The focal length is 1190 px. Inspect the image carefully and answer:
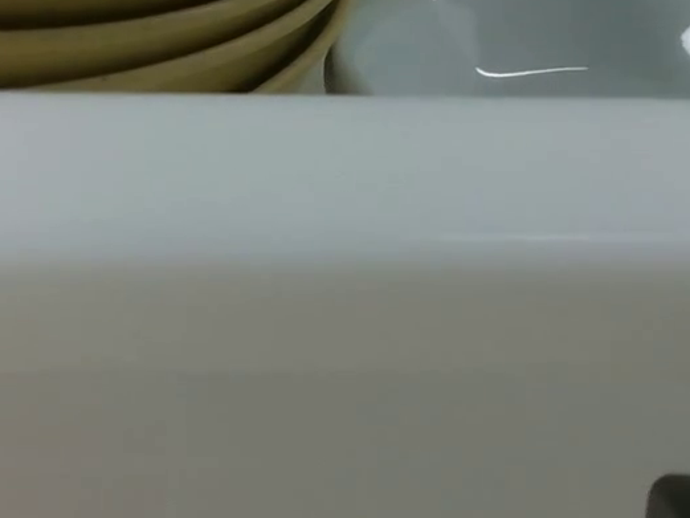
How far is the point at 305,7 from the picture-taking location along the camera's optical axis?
24.2 cm

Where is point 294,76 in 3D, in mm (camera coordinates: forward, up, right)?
(248, 38, -10)

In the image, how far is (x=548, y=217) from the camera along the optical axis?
13.0cm

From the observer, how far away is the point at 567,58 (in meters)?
0.302

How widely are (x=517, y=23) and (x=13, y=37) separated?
15.2cm

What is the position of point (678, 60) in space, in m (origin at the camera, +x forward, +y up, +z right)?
(0.307, 0.050, 0.084)

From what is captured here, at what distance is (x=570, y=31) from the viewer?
1.004 feet

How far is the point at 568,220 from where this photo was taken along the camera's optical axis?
130 mm

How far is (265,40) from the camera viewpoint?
0.230 m

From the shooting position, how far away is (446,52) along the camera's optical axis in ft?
0.938

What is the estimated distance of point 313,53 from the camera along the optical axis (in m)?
0.251

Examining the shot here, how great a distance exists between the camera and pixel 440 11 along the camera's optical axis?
0.294 meters

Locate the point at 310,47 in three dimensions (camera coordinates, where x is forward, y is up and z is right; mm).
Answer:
(253, 45, -7)
